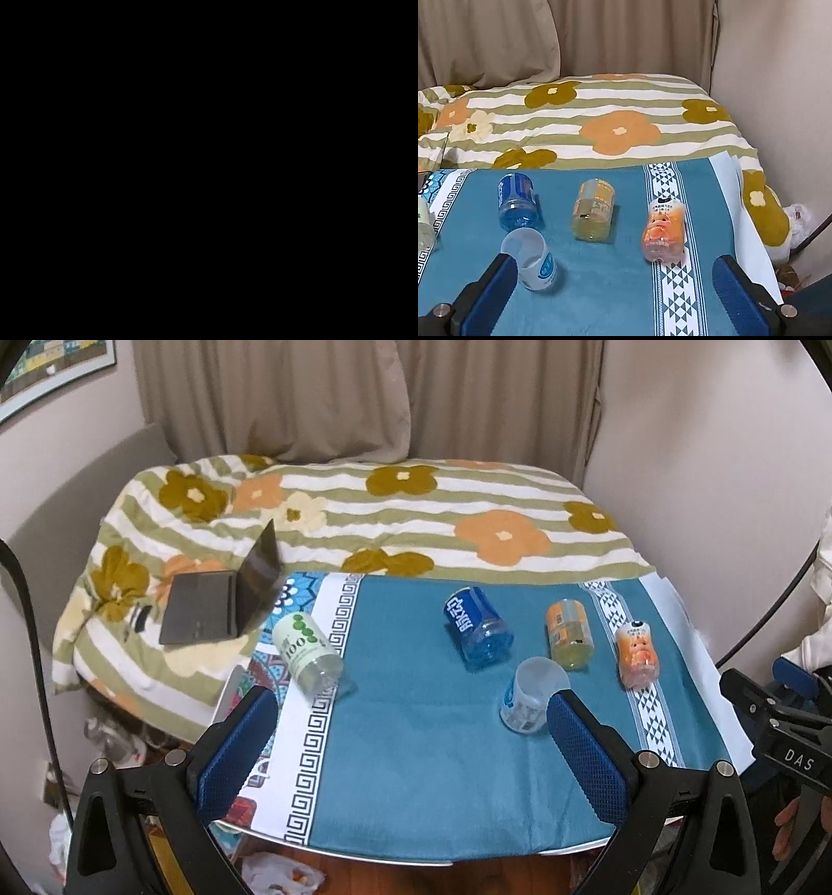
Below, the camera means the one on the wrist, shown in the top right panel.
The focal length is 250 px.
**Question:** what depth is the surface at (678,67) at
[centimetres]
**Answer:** Around 140.2 cm.

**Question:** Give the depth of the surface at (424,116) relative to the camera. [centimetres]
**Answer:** Approximately 96.6 cm.

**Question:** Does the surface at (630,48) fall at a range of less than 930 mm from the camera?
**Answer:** No

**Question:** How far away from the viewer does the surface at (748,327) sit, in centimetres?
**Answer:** Roughly 6.8 cm from the viewpoint.

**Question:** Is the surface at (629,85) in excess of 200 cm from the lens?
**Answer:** No

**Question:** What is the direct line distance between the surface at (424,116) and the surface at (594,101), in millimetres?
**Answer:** The distance is about 905 mm.

